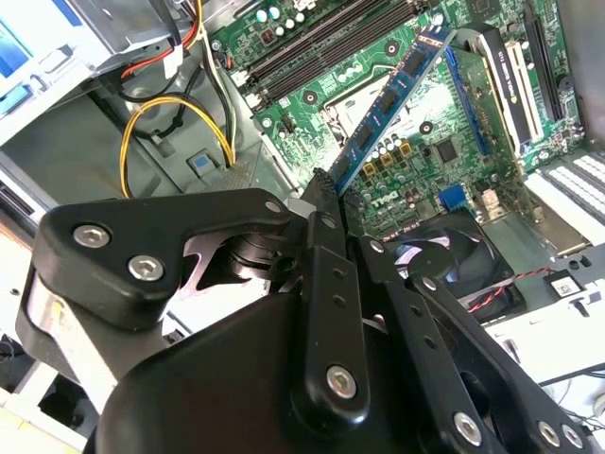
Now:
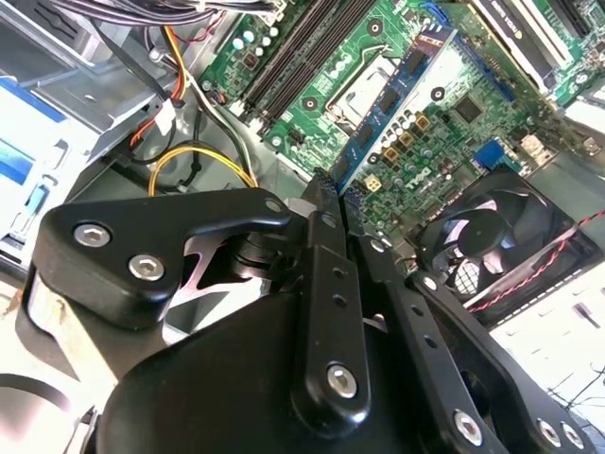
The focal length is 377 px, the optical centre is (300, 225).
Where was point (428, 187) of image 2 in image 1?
[390, 210]
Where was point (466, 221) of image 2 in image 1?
[419, 249]
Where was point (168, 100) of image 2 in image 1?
[180, 46]
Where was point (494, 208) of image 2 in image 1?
[446, 245]
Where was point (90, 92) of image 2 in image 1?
[107, 7]
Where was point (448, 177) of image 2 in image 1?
[412, 206]
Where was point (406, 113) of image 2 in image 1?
[394, 136]
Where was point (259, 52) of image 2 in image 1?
[279, 31]
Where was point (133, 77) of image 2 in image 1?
[151, 8]
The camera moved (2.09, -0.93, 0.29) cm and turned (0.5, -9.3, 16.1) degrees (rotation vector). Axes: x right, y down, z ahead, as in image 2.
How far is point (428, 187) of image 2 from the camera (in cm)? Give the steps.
Match in image 1: (390, 210)
Lens distortion: small
Corrected for the turn = (390, 210) rotated by (-0.5, 9.3, -16.1) degrees = (449, 178)
Parallax in x = 449 − 428 = 21 px
Pixels from centre = 449 − 300 = 149 px
Depth = (focal length × move right − pixels from centre × move ahead) / parallax = (377 × 2.09 − 149 × 0.29) / 21 = (787.93 − 43.21) / 21 = 744.72 / 21 = 35.5 cm
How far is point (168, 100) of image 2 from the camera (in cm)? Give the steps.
Match in image 1: (180, 46)
Lens distortion: small
Corrected for the turn = (180, 46) rotated by (-0.5, 9.3, -16.1) degrees = (203, 88)
Parallax in x = 203 − 168 = 35 px
Pixels from centre = 203 − 300 = -97 px
Depth = (focal length × move right − pixels from centre × move ahead) / parallax = (377 × 2.09 − (-97) × 0.29) / 35 = (787.93 − (-28.13)) / 35 = 816.06 / 35 = 23.3 cm
